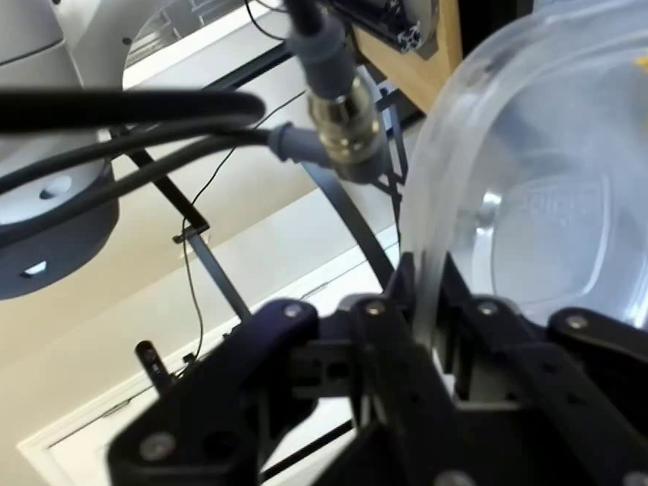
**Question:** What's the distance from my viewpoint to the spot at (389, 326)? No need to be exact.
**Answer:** 0.1 m.

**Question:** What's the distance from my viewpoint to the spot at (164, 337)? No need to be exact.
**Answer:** 2.3 m.

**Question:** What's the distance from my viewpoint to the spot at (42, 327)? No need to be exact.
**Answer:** 2.1 m.

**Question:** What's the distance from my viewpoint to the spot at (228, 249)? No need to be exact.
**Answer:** 2.3 m.

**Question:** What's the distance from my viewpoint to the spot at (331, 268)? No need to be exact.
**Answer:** 2.4 m.

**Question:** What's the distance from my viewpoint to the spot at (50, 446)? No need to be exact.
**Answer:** 2.3 m.

